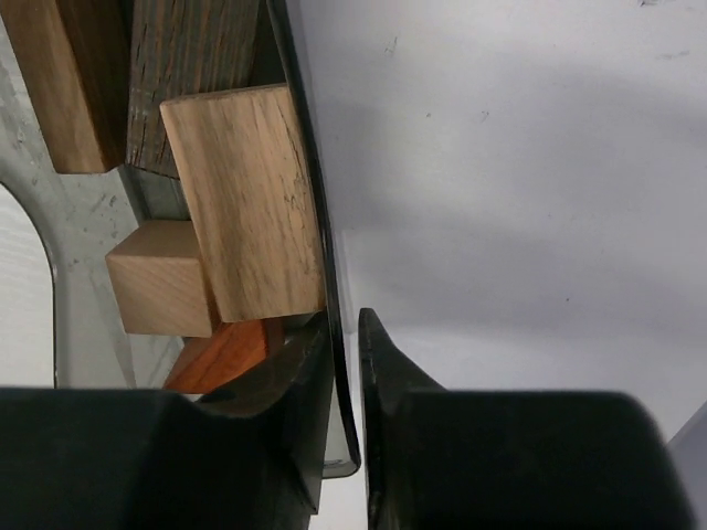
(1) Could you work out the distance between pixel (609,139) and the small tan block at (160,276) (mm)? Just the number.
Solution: 149
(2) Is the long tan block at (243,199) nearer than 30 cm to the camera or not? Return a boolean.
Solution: True
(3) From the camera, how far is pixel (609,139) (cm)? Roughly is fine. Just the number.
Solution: 14
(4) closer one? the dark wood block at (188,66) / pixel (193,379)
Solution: dark wood block at (188,66)
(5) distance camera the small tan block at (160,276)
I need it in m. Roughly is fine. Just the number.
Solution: 0.13
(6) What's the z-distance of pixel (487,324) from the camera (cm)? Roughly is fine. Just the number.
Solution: 18
